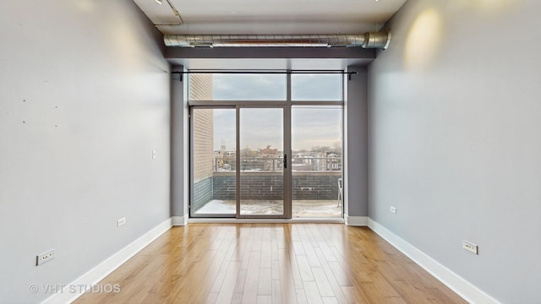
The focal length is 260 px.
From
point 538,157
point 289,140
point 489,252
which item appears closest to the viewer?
point 538,157

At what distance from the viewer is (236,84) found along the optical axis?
15.5 feet

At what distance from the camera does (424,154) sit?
2.83 m

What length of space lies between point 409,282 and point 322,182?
2.38m

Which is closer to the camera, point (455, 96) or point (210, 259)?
point (455, 96)

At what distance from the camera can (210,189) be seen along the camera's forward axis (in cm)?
477

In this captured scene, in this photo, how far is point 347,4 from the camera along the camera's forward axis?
10.7ft

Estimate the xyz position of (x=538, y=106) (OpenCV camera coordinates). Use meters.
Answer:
(1.71, -0.29, 1.65)

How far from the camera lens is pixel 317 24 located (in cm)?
375

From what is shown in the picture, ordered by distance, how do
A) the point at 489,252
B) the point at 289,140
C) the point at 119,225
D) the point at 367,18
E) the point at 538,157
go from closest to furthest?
the point at 538,157 < the point at 489,252 < the point at 119,225 < the point at 367,18 < the point at 289,140

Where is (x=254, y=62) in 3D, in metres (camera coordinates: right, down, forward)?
(-0.27, -1.46, 4.22)

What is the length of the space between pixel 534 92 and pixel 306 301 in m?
2.22

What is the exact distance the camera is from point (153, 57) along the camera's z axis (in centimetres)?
375

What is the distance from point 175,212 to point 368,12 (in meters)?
4.28

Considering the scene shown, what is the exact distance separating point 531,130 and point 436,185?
1064 millimetres

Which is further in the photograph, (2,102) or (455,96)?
(455,96)

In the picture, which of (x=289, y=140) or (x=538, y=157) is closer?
(x=538, y=157)

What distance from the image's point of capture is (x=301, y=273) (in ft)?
8.77

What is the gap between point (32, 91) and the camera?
1.86 meters

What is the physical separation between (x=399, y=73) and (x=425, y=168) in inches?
52.3

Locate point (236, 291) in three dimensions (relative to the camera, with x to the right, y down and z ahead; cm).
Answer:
(-31, 126, 232)

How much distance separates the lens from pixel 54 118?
204 cm

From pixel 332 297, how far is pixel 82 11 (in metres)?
3.41
